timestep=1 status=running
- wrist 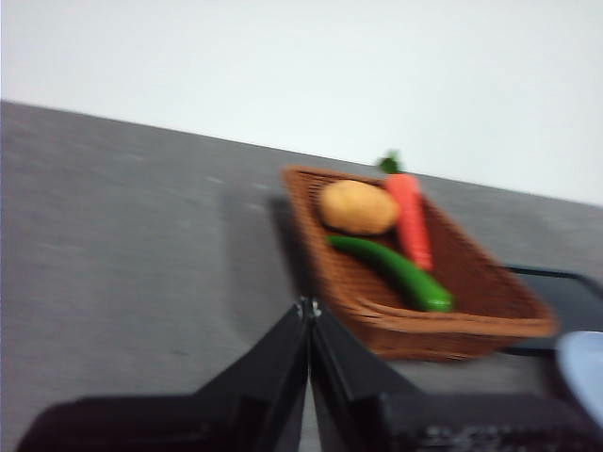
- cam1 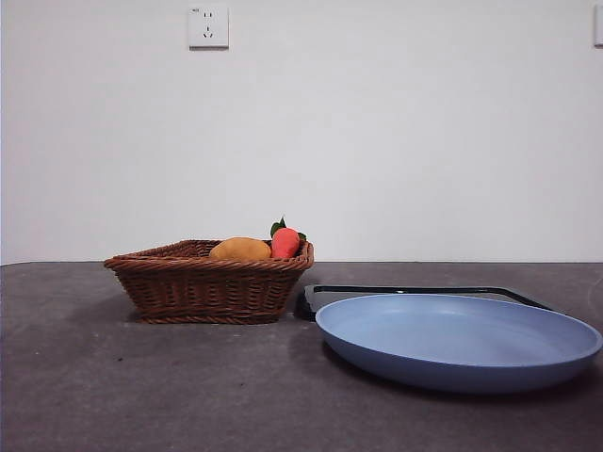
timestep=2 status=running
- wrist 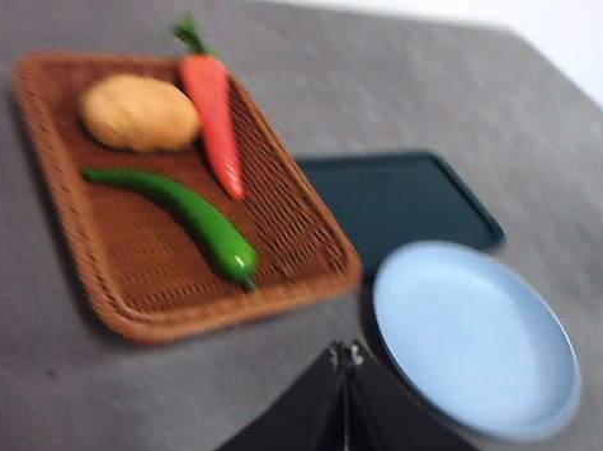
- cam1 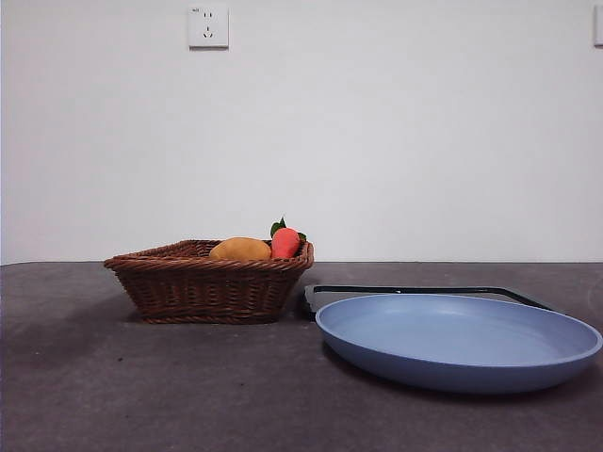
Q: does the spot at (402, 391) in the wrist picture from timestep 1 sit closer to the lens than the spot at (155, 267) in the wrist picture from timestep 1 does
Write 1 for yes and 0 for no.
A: 1
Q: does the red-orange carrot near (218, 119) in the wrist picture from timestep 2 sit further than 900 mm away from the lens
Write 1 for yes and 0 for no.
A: 0
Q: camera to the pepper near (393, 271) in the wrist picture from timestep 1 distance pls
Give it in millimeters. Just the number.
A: 414
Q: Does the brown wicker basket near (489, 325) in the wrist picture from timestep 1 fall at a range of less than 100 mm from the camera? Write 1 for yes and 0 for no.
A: 0
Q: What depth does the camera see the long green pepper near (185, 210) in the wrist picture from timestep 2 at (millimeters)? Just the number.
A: 460
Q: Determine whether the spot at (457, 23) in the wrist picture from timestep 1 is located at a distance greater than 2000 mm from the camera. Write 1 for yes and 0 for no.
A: 0
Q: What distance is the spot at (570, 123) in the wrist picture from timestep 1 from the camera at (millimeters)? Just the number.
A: 920
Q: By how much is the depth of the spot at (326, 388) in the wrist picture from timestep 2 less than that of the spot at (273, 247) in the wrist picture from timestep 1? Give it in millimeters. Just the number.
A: 355
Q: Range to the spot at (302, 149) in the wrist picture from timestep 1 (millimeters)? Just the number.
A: 800
